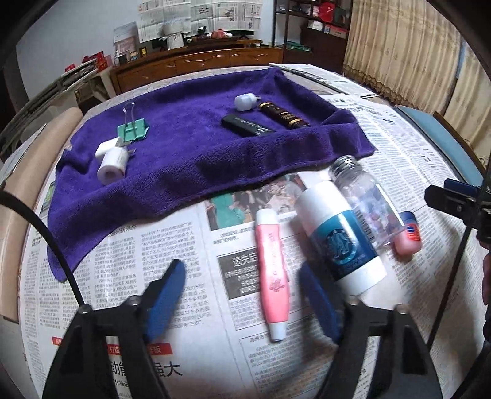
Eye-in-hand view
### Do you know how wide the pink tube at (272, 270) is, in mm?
Approximately 17 millimeters

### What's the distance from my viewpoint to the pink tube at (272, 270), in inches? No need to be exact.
Approximately 4 inches

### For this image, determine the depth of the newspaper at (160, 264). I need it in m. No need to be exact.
Approximately 0.12 meters

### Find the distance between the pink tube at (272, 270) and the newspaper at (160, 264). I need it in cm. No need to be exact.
Approximately 8 centimeters

